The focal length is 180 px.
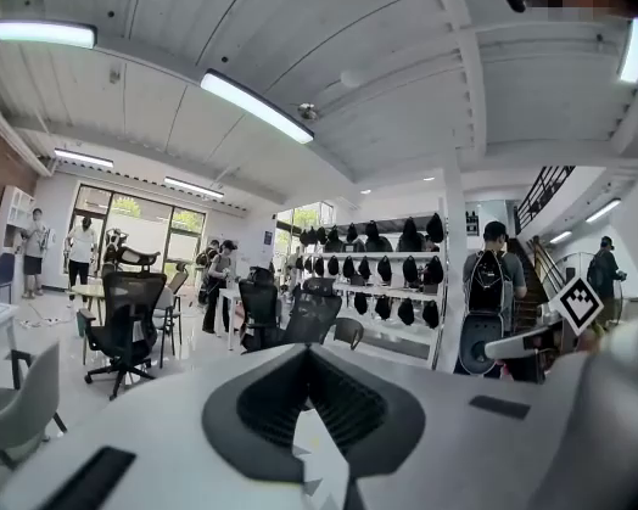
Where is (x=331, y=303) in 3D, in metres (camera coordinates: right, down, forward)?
(0.107, 0.397, 1.472)

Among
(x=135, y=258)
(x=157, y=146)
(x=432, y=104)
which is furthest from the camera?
(x=157, y=146)

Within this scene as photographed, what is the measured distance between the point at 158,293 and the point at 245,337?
0.857 m

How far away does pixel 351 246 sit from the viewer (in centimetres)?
245.2

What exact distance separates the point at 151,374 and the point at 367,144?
351.0 centimetres

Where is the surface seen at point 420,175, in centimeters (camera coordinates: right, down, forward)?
(144.7, -111.1, 233.6)

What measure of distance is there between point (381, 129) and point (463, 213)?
1.374 meters

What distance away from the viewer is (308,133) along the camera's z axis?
64.15 inches

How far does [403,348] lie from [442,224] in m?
1.652

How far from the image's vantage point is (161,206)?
126.18 inches

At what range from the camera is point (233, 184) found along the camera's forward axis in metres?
3.144

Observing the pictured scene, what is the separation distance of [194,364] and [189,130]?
2.909 m

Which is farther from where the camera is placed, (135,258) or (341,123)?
(341,123)

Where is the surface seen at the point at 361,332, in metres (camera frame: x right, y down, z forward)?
(0.432, 0.787, 1.769)

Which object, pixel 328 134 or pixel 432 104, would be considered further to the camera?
pixel 328 134

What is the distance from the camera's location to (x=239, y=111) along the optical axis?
164.2 centimetres

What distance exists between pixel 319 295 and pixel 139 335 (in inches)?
58.37

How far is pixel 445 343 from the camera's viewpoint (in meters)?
1.784

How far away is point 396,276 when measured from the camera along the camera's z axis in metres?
2.003

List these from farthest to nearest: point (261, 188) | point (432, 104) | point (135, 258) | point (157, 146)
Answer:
point (261, 188)
point (157, 146)
point (432, 104)
point (135, 258)

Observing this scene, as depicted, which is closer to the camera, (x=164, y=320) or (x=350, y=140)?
(x=164, y=320)

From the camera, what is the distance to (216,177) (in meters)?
2.897

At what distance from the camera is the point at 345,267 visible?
2.205 m
